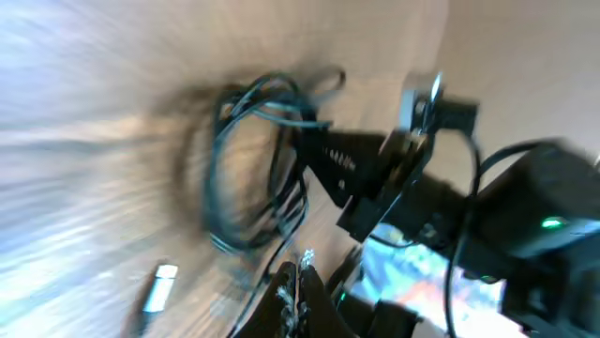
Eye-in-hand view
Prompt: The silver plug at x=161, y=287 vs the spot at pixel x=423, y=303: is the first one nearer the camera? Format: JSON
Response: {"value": true}

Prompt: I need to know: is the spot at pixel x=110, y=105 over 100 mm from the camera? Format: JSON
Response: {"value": true}

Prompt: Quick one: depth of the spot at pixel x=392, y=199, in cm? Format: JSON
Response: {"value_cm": 22.2}

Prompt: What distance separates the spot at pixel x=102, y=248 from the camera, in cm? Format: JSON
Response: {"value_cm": 15.3}

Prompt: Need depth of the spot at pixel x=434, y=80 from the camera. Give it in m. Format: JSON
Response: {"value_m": 0.210}

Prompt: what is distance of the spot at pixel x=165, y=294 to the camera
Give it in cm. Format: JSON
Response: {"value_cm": 20.3}

